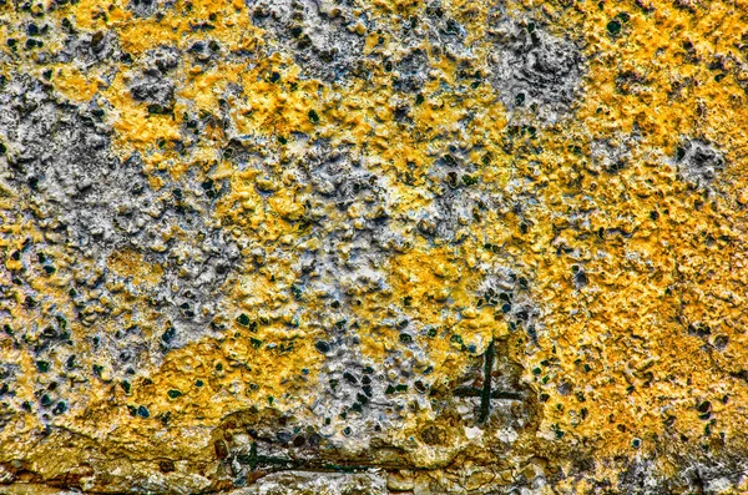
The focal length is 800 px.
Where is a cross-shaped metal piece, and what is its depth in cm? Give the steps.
Position in the image: (486, 387)
Opposite edges: (483, 422), (493, 341)
Size in the image = sqrt((493 - 483)^2 + (422 - 341)^2) = 82 px
Real size ≈ 15.0 cm
Distance = focal length * real size / size in the image = 800 * 15.0 / 82 = 146.3 cm
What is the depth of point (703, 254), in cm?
144.0
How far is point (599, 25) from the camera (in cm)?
141.6
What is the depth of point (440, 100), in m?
1.424
